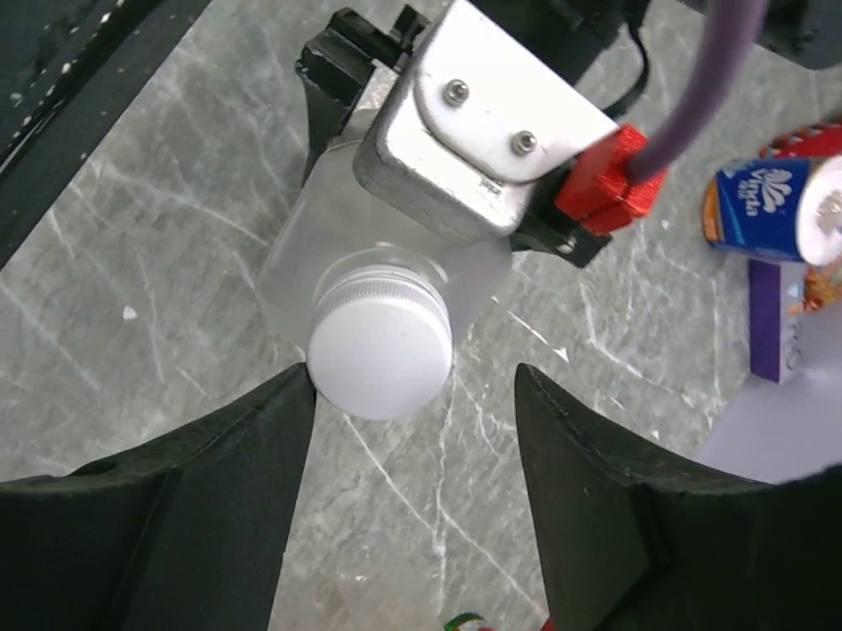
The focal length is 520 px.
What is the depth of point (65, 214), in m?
0.324
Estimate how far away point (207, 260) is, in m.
0.366
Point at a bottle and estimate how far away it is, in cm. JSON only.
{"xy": [370, 289], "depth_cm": 13.3}
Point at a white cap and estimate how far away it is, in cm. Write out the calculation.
Pixel: (382, 341)
Edge pixels: (379, 266), (379, 418)
Span in the image = 418 - 266 = 152 px
Physical span ≈ 4.2 cm
Depth = focal length × physical span / span in the image = 520 × 4.2 / 152 = 14.4 cm
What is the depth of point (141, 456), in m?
0.082
